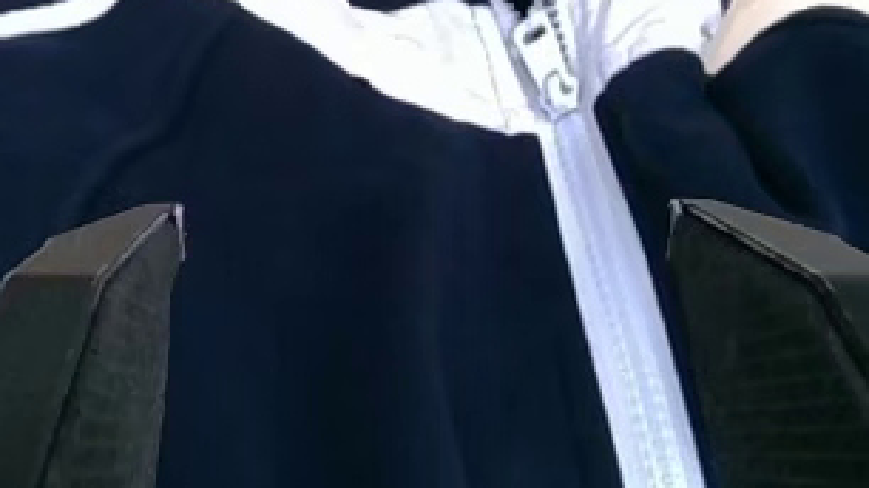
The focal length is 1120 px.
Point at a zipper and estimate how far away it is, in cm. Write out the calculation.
Location: (620, 313)
Endpoints: (609, 411), (683, 391)
Size in the image = √((683 − 609)² + (411 − 391)²) = 77 px
Real size ≈ 1.4 cm
Depth = focal length × real size ÷ size in the image = 1120 × 1.4 ÷ 77 = 20.4 cm
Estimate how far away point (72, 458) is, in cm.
6.8
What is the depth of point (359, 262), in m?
0.214
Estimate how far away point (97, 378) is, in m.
0.074
